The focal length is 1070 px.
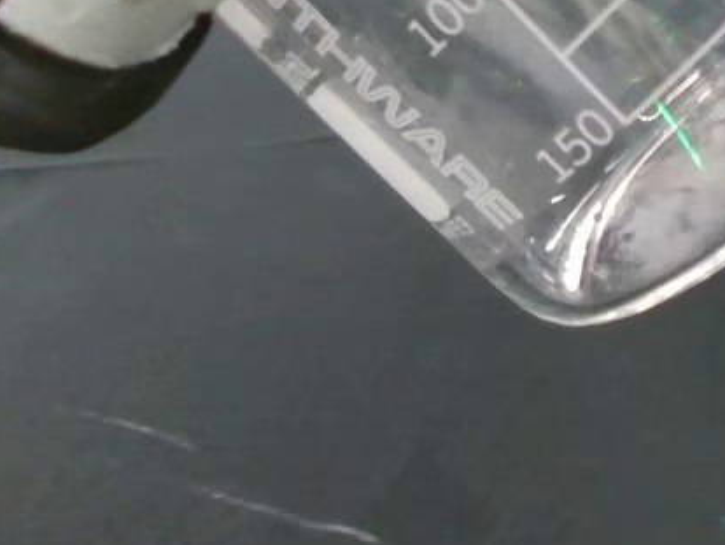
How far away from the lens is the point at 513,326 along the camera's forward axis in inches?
13.64

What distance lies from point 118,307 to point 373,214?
0.360 feet

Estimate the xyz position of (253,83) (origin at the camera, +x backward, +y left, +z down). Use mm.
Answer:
(-623, 63, -109)

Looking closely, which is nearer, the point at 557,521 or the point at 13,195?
the point at 557,521

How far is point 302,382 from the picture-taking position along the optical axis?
347 millimetres

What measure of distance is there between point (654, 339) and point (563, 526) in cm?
8.3

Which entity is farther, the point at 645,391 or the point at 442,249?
the point at 442,249

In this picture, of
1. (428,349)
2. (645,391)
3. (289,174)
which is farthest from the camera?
(289,174)

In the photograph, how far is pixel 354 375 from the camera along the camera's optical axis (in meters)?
0.344

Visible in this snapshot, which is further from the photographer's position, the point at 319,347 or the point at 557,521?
the point at 319,347

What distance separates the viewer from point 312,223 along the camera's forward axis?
0.448 metres

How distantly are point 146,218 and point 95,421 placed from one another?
0.508ft

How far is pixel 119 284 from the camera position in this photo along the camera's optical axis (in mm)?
439

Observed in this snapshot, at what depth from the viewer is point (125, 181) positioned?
0.534 meters

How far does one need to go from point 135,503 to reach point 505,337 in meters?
0.126

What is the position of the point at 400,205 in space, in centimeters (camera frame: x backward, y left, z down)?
(-44.3, -1.6, -2.8)

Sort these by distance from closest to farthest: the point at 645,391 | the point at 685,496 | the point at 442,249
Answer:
the point at 685,496
the point at 645,391
the point at 442,249

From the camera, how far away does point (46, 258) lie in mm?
477

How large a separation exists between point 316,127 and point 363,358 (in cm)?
21.7

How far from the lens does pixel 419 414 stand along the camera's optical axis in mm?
318

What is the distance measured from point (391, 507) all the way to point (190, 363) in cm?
11.5

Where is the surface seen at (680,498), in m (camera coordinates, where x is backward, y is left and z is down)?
(-0.265, -0.079, 0.056)

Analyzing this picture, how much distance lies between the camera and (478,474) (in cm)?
28.9
